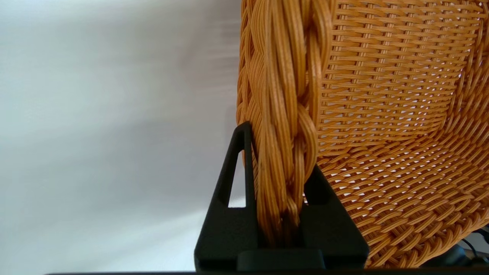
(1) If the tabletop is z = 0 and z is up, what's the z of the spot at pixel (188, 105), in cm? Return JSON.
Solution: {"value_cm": 0.0}
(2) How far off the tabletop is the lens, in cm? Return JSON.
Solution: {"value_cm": 17.3}
